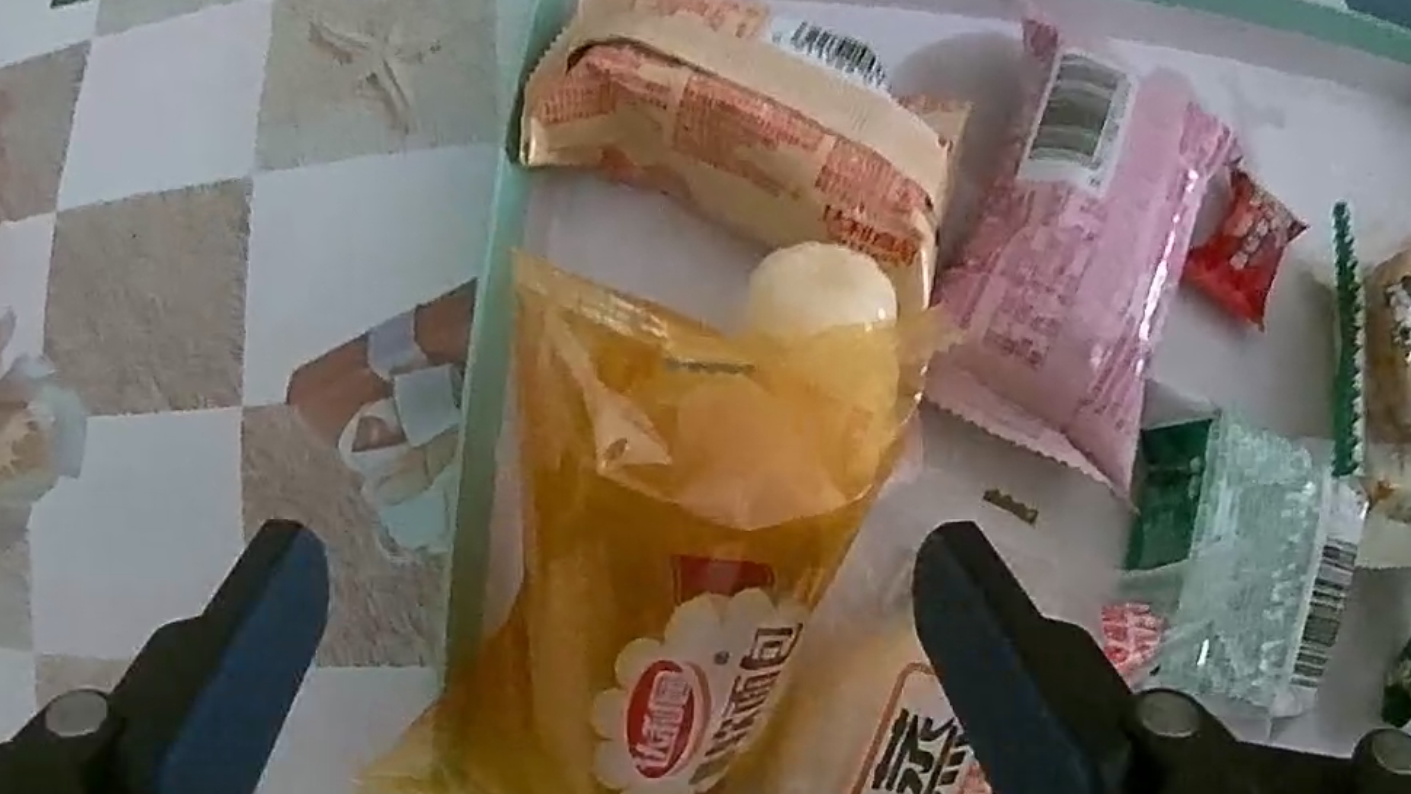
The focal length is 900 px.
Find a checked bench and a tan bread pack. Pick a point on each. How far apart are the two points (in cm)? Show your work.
Checked bench: pixel (329, 26), depth ≈ 23.1 cm
Tan bread pack: pixel (735, 127), depth ≈ 16.7 cm
Difference in the image plane ≈ 11.1 cm
Depth difference = 23.1 − 16.7 = 6.4 cm
Total distance = √(difference in the image plane² + depth difference²) = √(11.1² + 6.4²) = 12.8 cm
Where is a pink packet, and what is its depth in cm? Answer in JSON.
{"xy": [1071, 258], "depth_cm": 15.5}
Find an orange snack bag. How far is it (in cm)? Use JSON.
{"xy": [691, 532], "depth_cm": 10.9}
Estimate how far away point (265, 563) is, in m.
0.10
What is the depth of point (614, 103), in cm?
17.7
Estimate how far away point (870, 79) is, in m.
0.17
